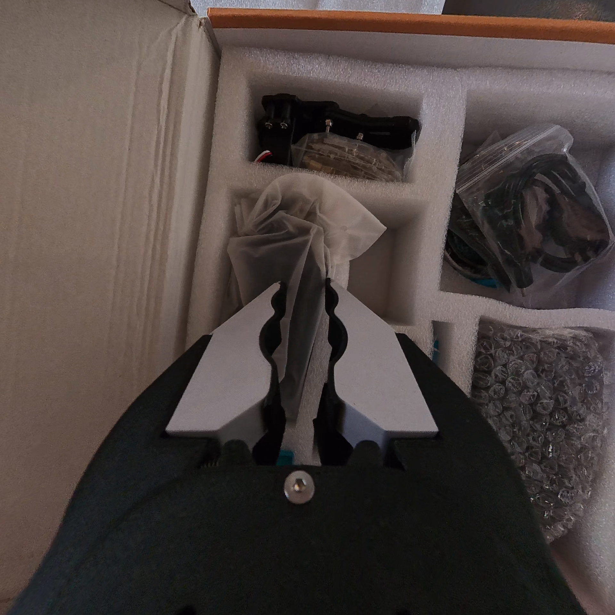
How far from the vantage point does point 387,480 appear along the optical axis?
2.00 inches

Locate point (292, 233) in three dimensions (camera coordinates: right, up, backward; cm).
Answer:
(-0.9, 4.4, -15.4)

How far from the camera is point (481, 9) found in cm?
21.4

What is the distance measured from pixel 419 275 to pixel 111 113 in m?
0.190

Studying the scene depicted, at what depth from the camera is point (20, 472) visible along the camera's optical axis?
129mm

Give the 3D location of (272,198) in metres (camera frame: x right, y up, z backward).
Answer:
(-0.021, 0.065, -0.154)

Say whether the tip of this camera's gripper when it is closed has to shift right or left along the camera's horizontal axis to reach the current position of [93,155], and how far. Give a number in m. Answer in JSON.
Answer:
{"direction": "left", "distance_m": 0.109}

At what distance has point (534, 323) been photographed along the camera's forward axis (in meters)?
0.154

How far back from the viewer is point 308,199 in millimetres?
154

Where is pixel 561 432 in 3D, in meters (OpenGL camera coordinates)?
(0.150, -0.074, -0.153)

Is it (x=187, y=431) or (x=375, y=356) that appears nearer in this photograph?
(x=187, y=431)

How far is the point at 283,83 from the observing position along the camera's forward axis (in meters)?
0.158

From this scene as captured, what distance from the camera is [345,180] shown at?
155 mm

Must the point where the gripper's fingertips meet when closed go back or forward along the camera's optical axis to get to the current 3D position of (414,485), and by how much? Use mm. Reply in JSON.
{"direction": "back", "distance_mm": 103}

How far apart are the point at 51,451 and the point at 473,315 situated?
244 mm

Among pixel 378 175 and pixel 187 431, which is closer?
pixel 187 431

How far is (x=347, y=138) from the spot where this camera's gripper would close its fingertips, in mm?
100

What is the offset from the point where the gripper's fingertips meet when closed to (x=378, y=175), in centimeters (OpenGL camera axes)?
(4.6, 7.0, -1.1)

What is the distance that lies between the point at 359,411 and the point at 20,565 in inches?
7.89

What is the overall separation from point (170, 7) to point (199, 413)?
0.680ft

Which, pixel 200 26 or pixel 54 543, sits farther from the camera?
pixel 200 26

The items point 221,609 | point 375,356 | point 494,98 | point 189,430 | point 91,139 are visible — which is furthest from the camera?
point 494,98

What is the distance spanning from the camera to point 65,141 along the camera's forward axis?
5.05 inches

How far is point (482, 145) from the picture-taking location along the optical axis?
0.577ft

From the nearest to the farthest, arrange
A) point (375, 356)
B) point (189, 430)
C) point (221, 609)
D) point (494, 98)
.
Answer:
1. point (221, 609)
2. point (189, 430)
3. point (375, 356)
4. point (494, 98)

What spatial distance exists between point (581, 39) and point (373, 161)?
0.115 metres

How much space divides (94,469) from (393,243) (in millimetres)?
205
